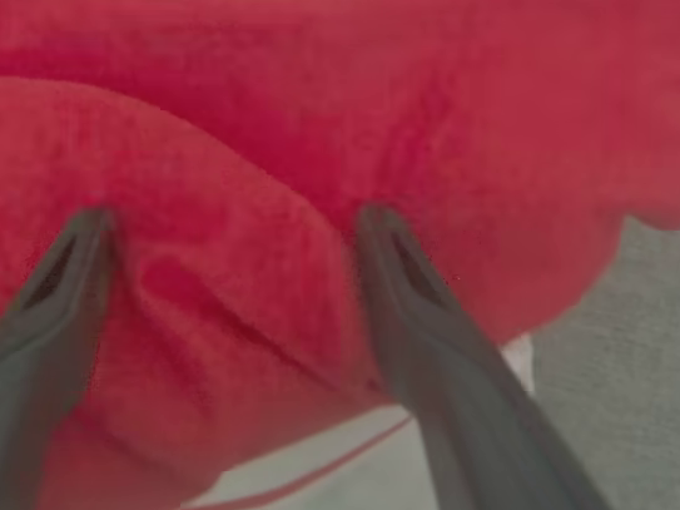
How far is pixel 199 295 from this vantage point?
3.82 inches

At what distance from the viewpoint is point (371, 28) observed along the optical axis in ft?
0.344

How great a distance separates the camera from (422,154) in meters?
0.111

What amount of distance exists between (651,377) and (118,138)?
13.6 cm

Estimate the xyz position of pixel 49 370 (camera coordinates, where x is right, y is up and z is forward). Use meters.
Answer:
(-0.036, -0.015, 0.074)

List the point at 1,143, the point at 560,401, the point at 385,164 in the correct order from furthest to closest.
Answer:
1. the point at 560,401
2. the point at 385,164
3. the point at 1,143

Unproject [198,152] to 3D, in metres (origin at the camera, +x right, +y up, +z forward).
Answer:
(-0.024, 0.017, 0.098)

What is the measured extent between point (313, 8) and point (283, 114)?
1.9 cm

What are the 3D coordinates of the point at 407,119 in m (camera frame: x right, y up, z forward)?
(0.012, 0.024, 0.109)

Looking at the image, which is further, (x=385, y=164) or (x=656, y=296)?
(x=656, y=296)

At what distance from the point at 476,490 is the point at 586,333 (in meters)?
0.099

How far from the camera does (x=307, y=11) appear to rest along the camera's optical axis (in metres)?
0.103

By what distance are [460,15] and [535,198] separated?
0.115ft

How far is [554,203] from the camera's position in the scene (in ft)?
0.375

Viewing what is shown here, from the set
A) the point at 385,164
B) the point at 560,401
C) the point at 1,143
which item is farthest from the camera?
the point at 560,401

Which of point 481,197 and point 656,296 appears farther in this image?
point 656,296

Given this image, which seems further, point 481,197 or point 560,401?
point 560,401

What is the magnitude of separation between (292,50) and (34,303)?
0.060 metres

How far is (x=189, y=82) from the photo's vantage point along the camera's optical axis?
0.104 meters

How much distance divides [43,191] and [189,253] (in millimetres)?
27

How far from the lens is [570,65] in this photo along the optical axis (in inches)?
4.27

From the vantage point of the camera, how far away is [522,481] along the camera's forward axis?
6.7 centimetres

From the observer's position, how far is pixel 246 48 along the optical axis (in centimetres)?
10.4
